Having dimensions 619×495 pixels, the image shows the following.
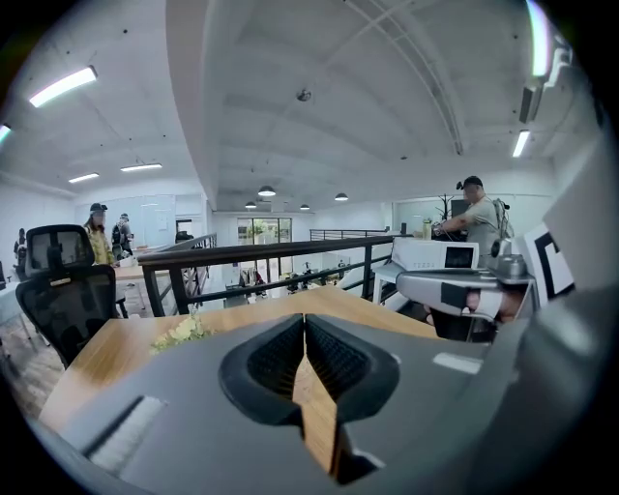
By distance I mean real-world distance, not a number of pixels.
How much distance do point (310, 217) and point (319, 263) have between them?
2.843 metres

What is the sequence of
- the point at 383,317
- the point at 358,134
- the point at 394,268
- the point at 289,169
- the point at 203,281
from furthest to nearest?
the point at 289,169, the point at 358,134, the point at 203,281, the point at 394,268, the point at 383,317

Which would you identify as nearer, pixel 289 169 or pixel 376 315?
pixel 376 315

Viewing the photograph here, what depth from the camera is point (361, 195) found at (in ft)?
20.049

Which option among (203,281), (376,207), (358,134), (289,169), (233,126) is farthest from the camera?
(376,207)

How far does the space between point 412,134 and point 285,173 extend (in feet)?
15.680

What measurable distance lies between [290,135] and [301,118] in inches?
29.15

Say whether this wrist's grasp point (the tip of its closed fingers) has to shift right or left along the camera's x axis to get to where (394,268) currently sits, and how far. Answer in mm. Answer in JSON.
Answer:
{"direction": "right", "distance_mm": 762}

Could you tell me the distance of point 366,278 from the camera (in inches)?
51.49

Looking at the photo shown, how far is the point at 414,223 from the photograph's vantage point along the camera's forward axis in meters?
5.403

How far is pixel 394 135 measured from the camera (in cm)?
319.0

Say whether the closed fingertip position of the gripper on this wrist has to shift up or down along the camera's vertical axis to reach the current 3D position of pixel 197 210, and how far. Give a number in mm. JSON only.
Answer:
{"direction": "up", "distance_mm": 1256}

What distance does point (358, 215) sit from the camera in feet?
21.402

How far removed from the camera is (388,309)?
55.8 centimetres

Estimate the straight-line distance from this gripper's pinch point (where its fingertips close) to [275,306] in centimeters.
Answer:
59.1

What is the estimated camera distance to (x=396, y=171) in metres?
4.884

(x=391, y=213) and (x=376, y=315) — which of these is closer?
(x=376, y=315)

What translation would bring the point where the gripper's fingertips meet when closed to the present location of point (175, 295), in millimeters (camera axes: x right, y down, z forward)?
(-647, 187, 438)

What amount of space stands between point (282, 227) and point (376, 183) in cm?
478.2

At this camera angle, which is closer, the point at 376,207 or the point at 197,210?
the point at 197,210

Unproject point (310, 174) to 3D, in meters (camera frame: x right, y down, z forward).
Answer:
(0.182, -3.173, 6.049)

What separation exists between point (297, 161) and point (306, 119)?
2.132 m

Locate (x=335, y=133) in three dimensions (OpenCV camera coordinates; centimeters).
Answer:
(78.0, -310.3, 339.9)

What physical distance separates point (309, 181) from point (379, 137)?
3908 millimetres

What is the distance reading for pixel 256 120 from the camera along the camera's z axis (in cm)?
267.9

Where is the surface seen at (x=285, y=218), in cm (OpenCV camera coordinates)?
(-105.9, -137.8, 722.6)

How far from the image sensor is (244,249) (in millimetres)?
694
